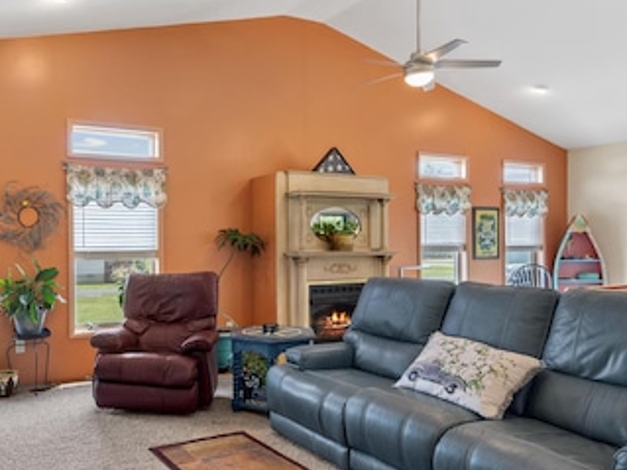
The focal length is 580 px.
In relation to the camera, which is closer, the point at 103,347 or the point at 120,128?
the point at 103,347

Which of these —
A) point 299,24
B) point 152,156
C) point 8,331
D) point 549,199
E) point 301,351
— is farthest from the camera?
point 549,199

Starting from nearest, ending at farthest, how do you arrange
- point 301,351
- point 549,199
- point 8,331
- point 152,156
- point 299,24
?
point 301,351
point 8,331
point 152,156
point 299,24
point 549,199

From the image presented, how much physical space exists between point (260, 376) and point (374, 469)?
1.46 meters

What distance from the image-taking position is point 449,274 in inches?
322

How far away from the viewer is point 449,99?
26.5 feet

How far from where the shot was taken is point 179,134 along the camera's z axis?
577cm

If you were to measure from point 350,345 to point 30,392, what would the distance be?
9.20 feet

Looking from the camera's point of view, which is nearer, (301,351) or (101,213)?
(301,351)

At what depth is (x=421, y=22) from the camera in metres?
6.41

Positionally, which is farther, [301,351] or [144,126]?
[144,126]

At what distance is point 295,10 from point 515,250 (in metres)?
4.76

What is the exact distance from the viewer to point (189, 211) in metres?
5.83

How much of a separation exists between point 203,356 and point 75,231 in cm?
191

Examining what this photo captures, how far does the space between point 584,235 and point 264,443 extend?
6.90 meters

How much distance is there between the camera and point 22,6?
13.0ft

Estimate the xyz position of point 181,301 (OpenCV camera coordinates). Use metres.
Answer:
(-1.11, 0.55, 4.64)

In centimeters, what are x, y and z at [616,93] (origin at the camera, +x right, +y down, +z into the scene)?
(339, -164, 752)

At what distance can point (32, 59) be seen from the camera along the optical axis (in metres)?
4.90

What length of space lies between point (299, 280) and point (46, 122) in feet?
9.63

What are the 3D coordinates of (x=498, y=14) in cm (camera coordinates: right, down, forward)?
(172, -214, 610)

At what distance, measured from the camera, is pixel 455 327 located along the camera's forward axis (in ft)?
11.7

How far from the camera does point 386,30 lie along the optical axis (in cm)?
674
